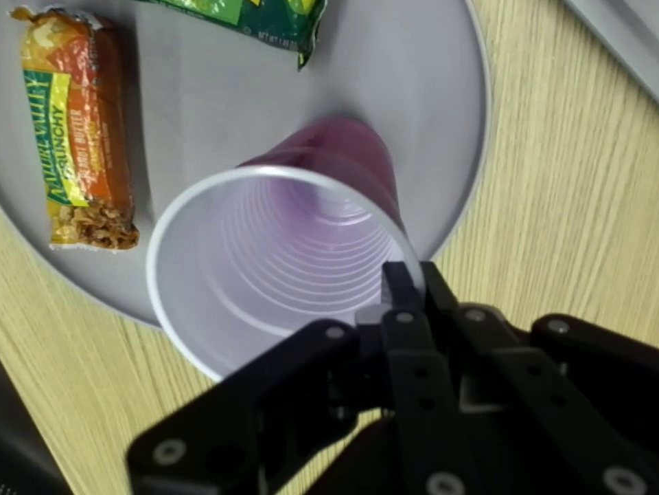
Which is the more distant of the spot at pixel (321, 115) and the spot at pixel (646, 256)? spot at pixel (646, 256)
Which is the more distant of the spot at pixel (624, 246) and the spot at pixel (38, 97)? spot at pixel (624, 246)
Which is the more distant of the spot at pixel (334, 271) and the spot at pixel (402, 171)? spot at pixel (402, 171)
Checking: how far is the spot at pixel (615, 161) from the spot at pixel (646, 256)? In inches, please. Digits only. 2.7
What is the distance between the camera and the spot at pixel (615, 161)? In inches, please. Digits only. 10.8
